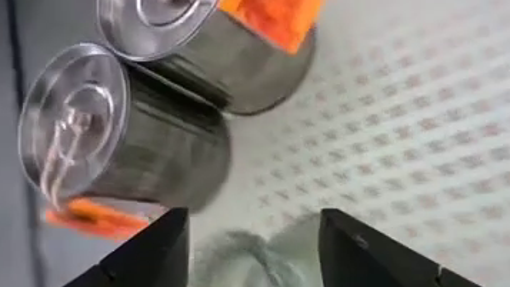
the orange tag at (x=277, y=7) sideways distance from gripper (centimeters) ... right: 1.8
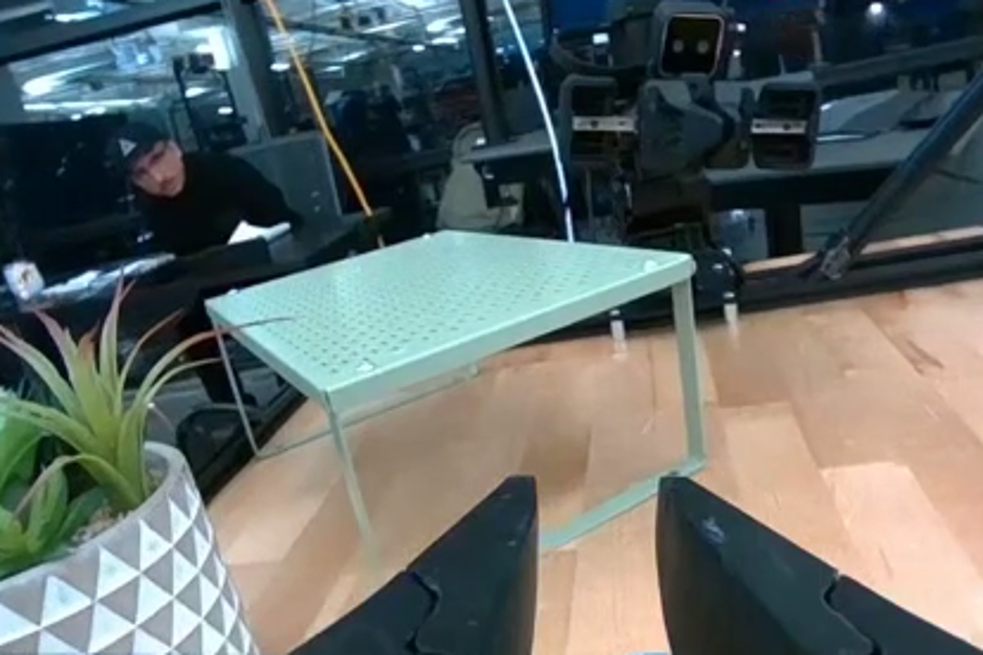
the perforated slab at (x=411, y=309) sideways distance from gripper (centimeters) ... left: 7.5
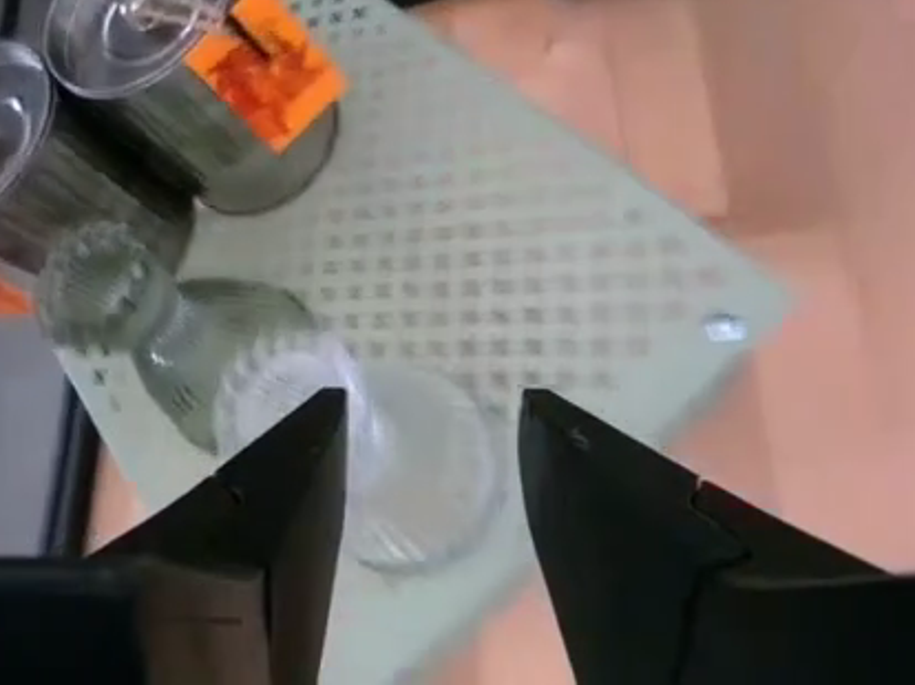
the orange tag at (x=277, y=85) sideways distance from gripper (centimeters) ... left: 4.0
